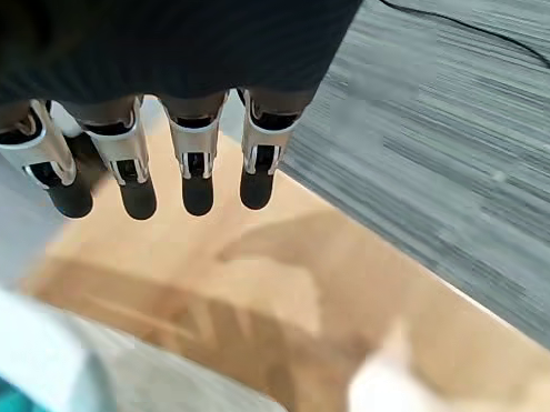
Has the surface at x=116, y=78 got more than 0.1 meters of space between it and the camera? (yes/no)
no
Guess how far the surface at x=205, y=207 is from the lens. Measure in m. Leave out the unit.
0.156
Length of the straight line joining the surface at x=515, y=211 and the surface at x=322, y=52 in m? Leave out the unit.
0.633
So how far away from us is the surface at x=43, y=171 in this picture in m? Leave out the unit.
0.108
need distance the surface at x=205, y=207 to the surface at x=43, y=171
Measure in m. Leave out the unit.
0.066
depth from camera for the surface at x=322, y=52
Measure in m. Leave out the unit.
0.067
